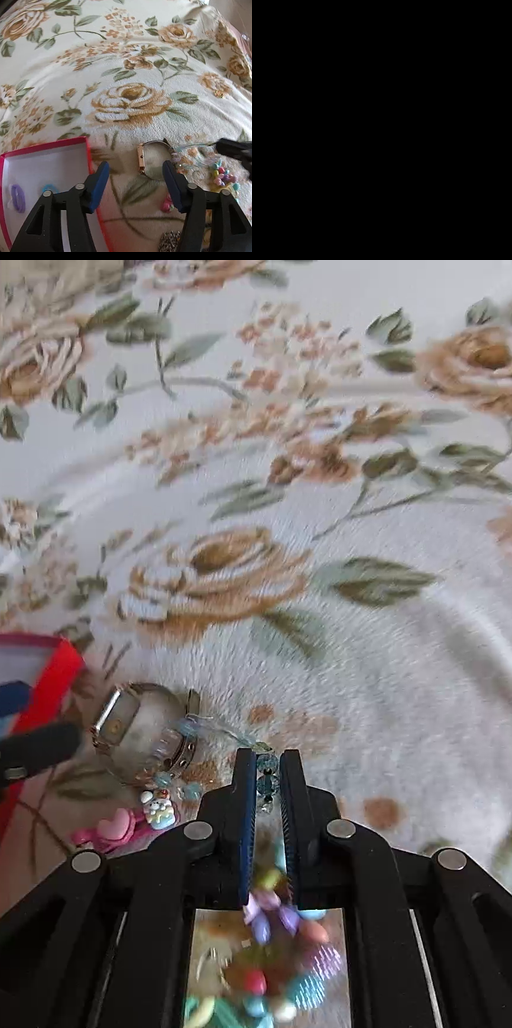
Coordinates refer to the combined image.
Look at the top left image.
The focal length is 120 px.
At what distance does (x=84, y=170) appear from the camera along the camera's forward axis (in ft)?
0.54

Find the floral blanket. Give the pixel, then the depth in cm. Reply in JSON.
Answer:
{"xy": [130, 100], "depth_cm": 23.9}

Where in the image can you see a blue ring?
[50,188]

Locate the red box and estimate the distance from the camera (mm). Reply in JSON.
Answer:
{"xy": [42, 147], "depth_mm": 170}

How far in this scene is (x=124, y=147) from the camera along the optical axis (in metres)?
0.19

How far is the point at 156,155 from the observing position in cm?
17.5

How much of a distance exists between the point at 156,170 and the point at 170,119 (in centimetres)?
9.9

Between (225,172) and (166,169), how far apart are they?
0.14 meters

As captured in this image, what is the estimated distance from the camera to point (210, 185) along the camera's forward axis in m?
0.14

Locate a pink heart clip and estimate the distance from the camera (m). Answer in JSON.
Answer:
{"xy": [166, 205], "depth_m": 0.129}

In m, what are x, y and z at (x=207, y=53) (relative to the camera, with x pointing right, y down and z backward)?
(0.370, -0.349, -0.390)

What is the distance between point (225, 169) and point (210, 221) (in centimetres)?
9.5

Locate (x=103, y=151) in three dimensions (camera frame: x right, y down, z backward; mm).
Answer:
(-35, 40, -184)

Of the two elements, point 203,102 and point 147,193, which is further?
point 203,102

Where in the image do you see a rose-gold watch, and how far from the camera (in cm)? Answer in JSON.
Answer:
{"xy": [142, 160], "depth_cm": 15.7}

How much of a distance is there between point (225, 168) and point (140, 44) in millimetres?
471

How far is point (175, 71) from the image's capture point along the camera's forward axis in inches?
12.33

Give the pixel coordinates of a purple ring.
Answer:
(18, 197)

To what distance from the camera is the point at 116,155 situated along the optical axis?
0.18 m

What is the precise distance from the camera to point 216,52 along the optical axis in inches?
14.65

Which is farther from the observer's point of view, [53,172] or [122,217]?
[53,172]

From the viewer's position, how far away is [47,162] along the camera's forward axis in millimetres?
171

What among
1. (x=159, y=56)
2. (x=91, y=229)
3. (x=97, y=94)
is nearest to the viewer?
(x=91, y=229)
